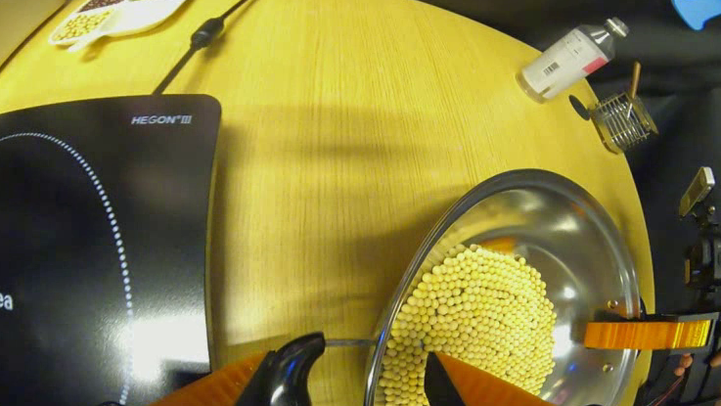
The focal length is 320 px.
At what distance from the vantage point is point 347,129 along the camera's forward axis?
0.759 feet

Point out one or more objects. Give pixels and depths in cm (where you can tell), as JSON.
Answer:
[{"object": "wooden worktop", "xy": [335, 164], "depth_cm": 21.6}, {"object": "plastic bottle", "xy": [568, 57], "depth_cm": 26.5}, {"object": "black handle", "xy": [294, 402], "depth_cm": 9.8}, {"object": "small wire basket", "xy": [621, 118]}, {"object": "power cord", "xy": [207, 31]}, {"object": "white board", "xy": [1, 25]}]

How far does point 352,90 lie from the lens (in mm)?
249

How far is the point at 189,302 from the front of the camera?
11.4 centimetres

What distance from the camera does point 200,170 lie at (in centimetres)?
13.8

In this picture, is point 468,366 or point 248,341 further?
point 248,341

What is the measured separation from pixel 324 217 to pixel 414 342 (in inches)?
4.28

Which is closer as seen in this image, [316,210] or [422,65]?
[316,210]

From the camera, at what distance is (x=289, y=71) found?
236 mm

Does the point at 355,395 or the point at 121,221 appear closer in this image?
the point at 121,221

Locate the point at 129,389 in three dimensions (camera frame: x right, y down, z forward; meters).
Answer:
(-0.104, 0.092, 0.086)

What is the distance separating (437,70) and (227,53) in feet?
0.69

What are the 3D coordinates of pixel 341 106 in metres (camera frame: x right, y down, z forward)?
(-0.014, -0.088, 0.239)

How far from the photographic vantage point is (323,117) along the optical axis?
0.23 m

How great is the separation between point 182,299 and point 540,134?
1.284 feet

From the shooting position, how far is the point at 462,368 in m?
0.11

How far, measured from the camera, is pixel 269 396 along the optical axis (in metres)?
0.10

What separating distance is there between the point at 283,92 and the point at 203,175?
0.12m
